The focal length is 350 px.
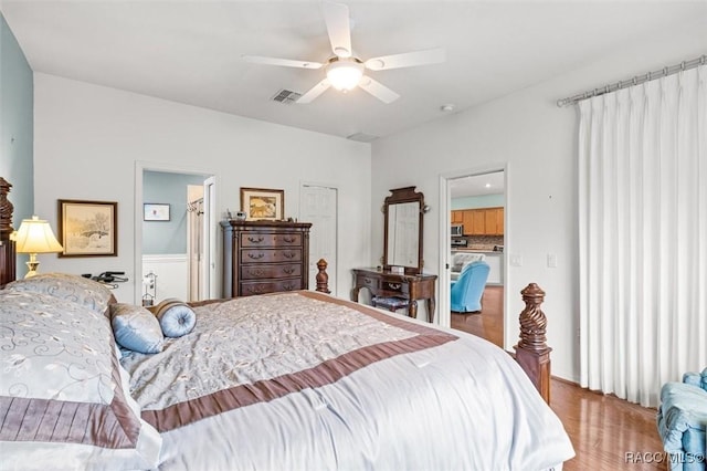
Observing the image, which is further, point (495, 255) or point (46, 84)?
point (495, 255)

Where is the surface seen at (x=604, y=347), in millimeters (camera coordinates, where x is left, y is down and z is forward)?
(-2000, 892, 2791)

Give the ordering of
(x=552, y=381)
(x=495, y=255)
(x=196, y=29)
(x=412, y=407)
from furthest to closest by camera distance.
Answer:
(x=495, y=255) → (x=552, y=381) → (x=196, y=29) → (x=412, y=407)

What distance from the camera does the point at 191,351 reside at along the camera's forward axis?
147cm

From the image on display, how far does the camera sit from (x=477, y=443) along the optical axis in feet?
4.14

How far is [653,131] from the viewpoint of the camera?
2.56 metres

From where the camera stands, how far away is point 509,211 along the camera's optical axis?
3582 mm

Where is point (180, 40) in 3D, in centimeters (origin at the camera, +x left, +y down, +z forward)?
(129, -145, 261)

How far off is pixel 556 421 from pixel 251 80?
3391 mm

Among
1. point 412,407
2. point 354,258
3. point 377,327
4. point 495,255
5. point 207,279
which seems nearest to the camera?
point 412,407

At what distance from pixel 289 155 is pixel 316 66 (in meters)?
2.44

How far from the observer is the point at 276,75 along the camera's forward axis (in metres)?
3.17

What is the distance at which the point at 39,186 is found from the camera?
3.19m

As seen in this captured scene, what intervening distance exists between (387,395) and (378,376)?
83mm

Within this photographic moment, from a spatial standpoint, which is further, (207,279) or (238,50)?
(207,279)

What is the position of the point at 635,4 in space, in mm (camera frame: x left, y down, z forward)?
(-1779, -1452, 2211)

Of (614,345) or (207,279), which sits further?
(207,279)

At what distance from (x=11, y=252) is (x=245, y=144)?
2.67 meters

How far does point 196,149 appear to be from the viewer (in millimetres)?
3990

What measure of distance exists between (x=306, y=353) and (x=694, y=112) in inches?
118

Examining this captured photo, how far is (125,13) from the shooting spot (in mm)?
2303

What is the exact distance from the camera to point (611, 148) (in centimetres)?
278

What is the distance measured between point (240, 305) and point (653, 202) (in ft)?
9.94
